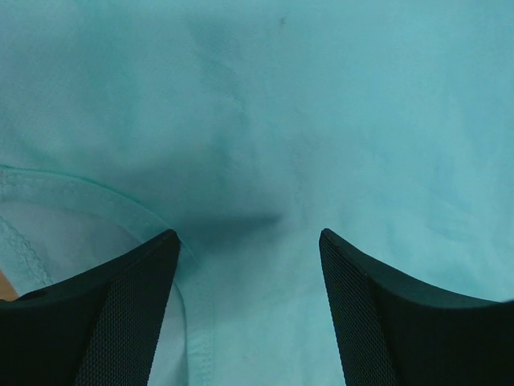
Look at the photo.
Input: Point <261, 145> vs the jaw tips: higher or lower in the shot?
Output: Higher.
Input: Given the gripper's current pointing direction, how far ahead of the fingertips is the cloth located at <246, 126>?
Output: About 4.0cm.
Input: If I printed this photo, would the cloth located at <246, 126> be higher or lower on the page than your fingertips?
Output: Higher.
